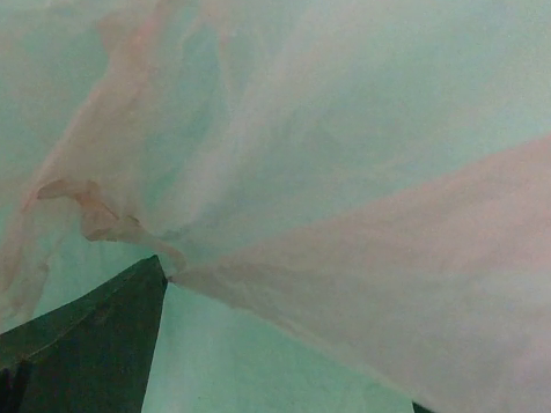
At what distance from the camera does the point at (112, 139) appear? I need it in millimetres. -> 170 millimetres.
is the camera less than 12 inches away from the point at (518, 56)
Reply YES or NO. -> YES.
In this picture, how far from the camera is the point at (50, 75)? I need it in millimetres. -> 170 millimetres.
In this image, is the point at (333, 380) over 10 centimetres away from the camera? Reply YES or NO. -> YES.
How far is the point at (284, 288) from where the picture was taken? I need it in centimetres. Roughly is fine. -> 18 centimetres.
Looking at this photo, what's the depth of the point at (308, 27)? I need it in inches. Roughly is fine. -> 6 inches.
